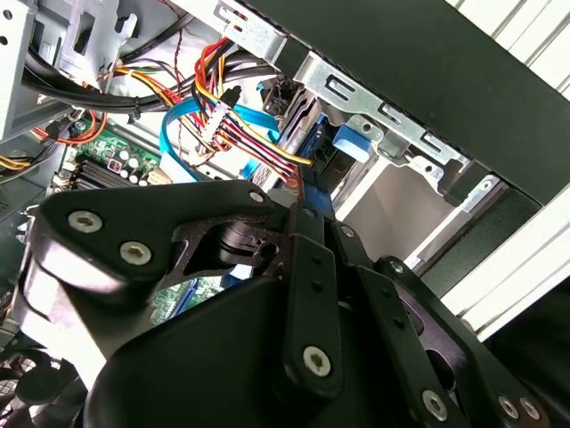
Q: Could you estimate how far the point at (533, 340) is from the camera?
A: 16.0in
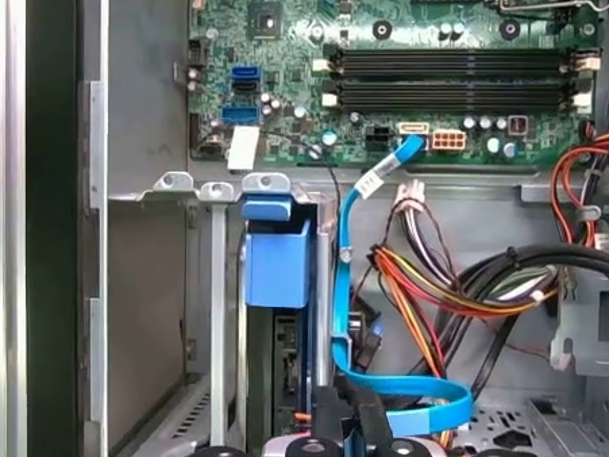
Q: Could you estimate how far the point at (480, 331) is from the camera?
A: 13.2in
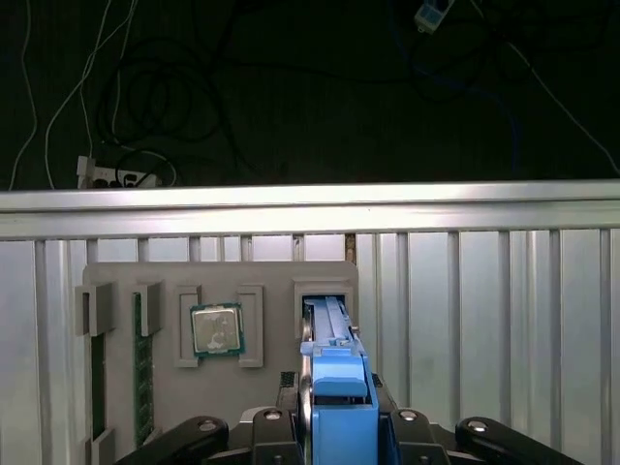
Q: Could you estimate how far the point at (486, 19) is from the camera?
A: 43.8in
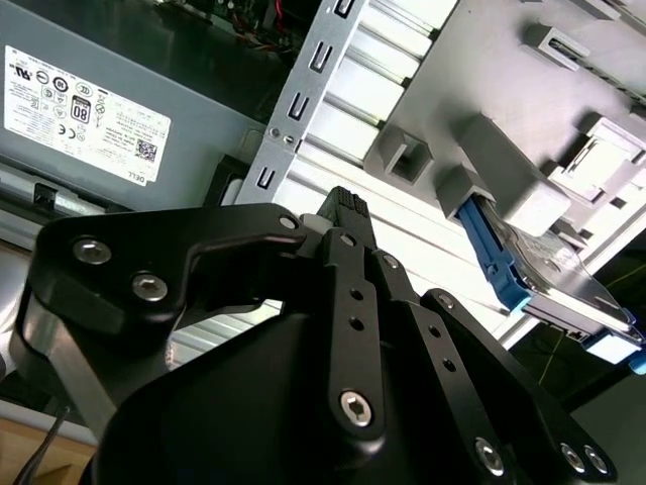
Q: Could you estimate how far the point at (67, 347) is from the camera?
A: 2.7in
